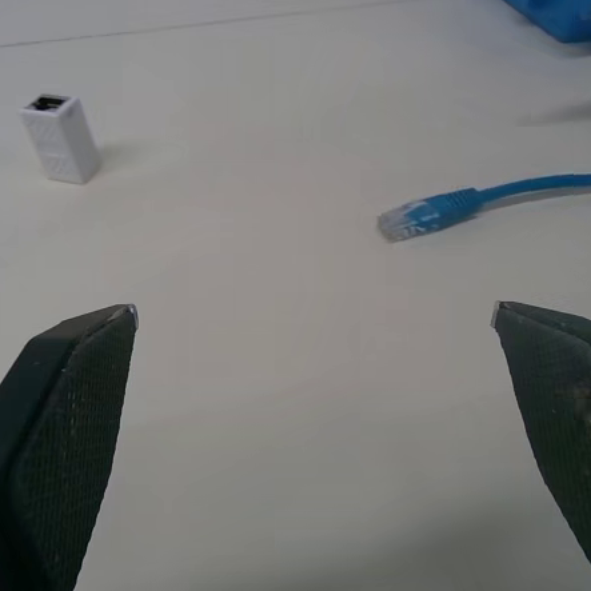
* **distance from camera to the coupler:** 22cm
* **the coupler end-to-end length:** 4cm
